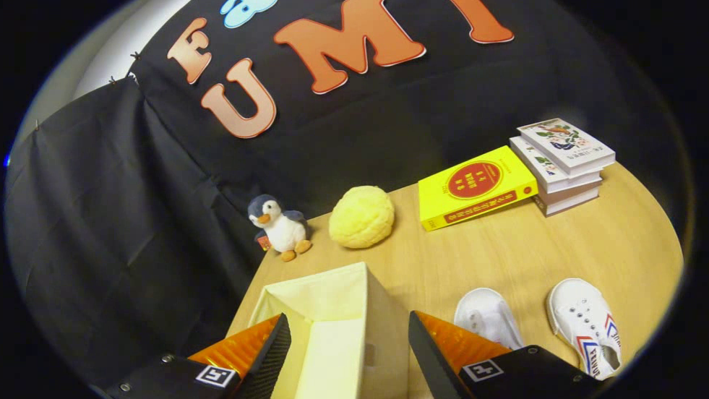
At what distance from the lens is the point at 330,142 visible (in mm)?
734

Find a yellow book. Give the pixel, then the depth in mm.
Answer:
(475, 188), 450 mm

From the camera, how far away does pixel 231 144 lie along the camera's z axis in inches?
32.09

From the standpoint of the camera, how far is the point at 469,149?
63.8 cm

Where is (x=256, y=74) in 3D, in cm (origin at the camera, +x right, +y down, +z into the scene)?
(-30.5, -47.2, 61.3)

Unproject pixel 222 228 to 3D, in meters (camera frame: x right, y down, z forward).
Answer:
(-0.592, 0.136, 0.938)

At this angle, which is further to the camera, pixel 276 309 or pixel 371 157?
pixel 371 157

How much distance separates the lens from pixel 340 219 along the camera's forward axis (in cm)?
50.4

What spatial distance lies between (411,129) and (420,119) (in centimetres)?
4.6

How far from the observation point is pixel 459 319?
0.864 feet

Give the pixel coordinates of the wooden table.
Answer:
(526, 254)

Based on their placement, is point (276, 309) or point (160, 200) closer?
point (276, 309)

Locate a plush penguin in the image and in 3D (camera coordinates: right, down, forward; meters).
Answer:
[279, 227], at (-0.203, 0.084, 0.615)

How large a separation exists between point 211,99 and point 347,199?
2.329ft

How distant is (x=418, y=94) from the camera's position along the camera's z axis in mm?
580

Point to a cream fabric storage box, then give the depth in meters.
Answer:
(381, 327), 0.232 meters

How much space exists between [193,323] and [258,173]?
81.0 cm

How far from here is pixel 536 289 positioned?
0.254m

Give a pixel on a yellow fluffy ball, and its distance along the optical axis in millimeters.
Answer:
[361, 217], 491 millimeters

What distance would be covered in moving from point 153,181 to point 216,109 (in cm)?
47.5

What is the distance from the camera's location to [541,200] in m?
0.362

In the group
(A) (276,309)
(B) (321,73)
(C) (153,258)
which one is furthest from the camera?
(C) (153,258)
